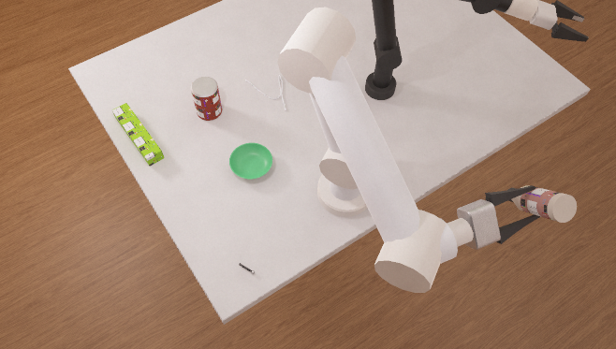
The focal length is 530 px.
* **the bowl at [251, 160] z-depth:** 1.45 m
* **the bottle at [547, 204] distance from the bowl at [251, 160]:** 0.75 m
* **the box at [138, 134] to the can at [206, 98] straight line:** 0.21 m
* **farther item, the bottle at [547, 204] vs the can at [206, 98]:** the can
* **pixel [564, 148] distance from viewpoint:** 2.50 m
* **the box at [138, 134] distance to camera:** 1.44 m
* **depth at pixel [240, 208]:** 1.37 m
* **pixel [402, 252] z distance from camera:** 0.96 m
